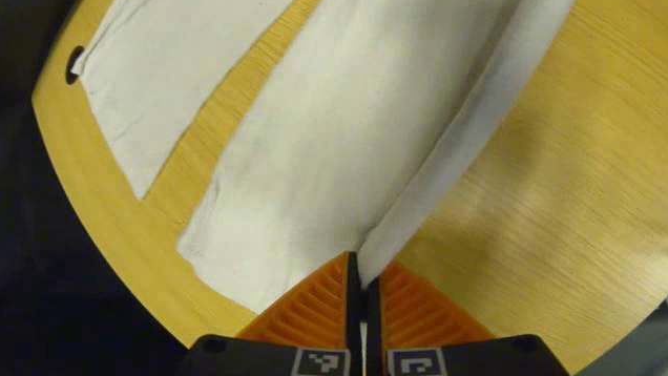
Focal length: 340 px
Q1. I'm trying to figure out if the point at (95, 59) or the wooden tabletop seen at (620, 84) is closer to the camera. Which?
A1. The wooden tabletop seen at (620, 84).

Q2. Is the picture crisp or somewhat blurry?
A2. Somewhat blurry

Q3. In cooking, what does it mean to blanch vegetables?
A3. Boil them briefly, then cool them quickly

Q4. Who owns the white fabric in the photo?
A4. The photo can't show that.

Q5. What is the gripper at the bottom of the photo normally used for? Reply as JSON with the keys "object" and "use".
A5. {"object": "gripper", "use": "grasping and holding things"}

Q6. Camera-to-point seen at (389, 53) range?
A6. 18.5 cm.

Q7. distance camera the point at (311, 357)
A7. 7.9 cm.

